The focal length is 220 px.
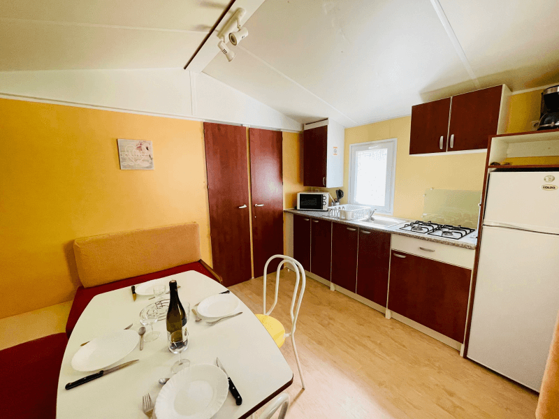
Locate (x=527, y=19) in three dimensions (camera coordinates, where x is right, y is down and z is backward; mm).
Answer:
(1396, -1069, -1238)

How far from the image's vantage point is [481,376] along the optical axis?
65.1 inches

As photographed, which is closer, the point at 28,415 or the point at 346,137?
the point at 28,415

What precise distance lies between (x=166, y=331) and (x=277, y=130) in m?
2.83

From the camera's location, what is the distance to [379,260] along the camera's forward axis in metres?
2.29

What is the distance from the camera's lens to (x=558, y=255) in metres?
1.35

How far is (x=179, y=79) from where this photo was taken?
238 cm

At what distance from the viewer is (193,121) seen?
8.36 ft

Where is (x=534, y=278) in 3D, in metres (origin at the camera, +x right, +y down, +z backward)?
(1.68, 0.45, -1.44)

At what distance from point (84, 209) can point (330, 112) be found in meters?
2.92

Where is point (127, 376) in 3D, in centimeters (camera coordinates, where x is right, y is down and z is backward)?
(-58, 64, -84)

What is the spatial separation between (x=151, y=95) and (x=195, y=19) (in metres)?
1.03

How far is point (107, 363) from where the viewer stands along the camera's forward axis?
881mm

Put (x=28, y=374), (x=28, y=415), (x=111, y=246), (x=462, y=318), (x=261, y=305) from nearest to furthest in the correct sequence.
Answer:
(x=28, y=415)
(x=28, y=374)
(x=462, y=318)
(x=111, y=246)
(x=261, y=305)

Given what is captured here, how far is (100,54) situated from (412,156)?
3.12 metres

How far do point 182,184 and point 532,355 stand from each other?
3300 millimetres

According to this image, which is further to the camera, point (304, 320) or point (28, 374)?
point (304, 320)

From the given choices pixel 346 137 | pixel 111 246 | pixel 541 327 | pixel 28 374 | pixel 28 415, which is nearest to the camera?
pixel 28 415

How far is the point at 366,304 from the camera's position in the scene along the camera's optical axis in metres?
2.55

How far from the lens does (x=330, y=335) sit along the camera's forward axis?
82.4 inches

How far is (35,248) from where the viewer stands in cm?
190

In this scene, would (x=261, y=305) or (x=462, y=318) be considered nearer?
(x=462, y=318)

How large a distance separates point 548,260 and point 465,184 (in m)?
0.96
